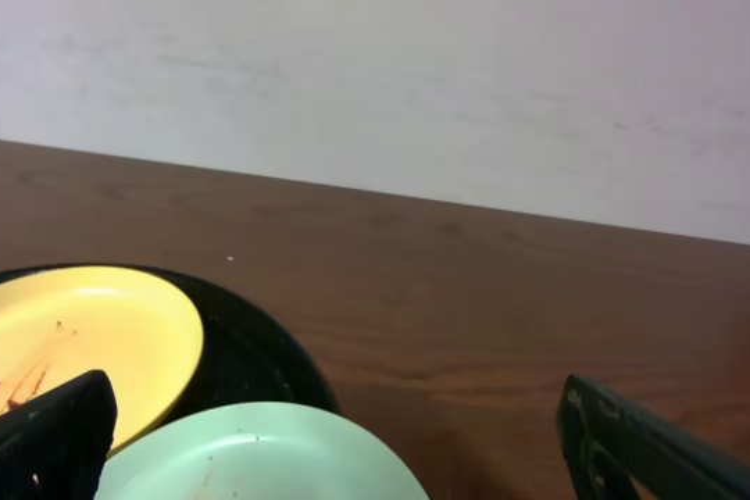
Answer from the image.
<question>Is the mint plate located at (267, 459) rightward of where the gripper currently is? Reply YES or NO.</question>
<answer>NO.</answer>
<question>If the hand keeps moving straight where it points, how far until the fingertips are level with the mint plate located at (267, 459)? No need to be exact.</question>
<answer>Approximately 4 inches.</answer>
<question>Right or left: which way to slide the gripper toward the yellow plate located at (43, 346)?</question>
<answer>Left.</answer>
<question>Along the gripper's pointing direction, how far is the fingertip plane from the yellow plate located at (43, 346)? No need to be exact.</question>
<answer>Something like 7 inches.</answer>
